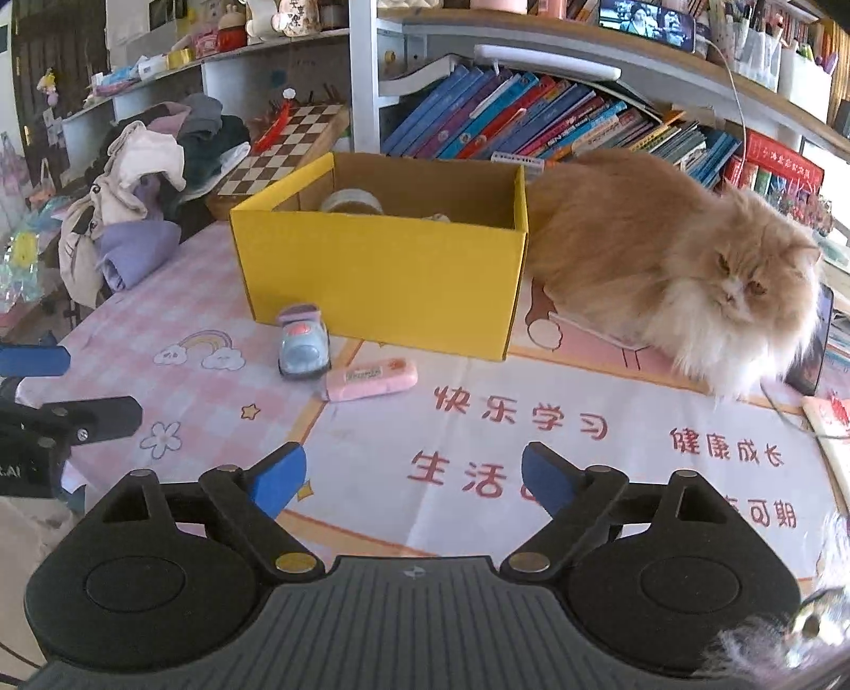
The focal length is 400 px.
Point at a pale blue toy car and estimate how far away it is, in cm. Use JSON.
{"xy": [303, 343], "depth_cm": 28.9}
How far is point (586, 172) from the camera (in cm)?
37.2
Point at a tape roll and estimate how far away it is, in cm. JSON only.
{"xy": [351, 202], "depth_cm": 39.0}
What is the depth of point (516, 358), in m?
0.330
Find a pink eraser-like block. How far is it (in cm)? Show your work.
Position in the image: (372, 380)
Endpoints: (324, 387), (417, 371)
Span in pixels = sqrt((417 - 324)^2 + (387 - 371)^2) = 94 px
Real span: about 6.9 cm
Distance = focal length * real span / span in pixels = 400 * 6.9 / 94 = 29.4 cm
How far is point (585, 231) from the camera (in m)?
0.367
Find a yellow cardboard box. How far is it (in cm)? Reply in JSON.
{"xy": [383, 284], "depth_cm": 30.1}
